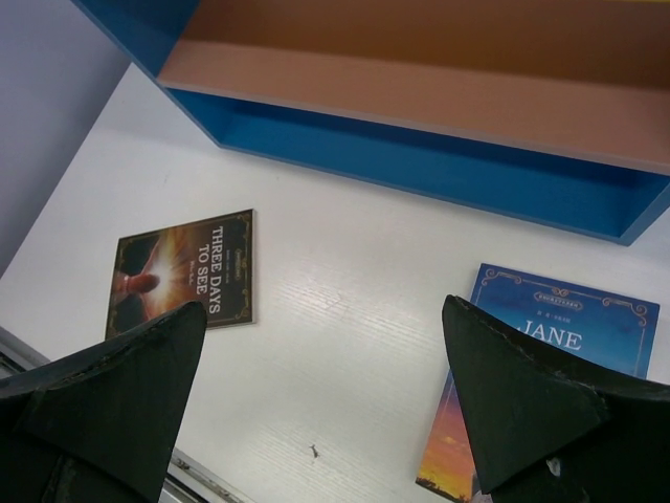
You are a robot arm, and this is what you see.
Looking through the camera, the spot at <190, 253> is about 0.522 meters away.
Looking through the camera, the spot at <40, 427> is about 0.067 meters away.
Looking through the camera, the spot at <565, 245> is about 0.398 meters away.
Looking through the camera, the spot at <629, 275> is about 0.373 meters away.
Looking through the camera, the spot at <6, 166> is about 0.619 meters away.
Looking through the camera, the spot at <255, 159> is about 0.548 meters away.
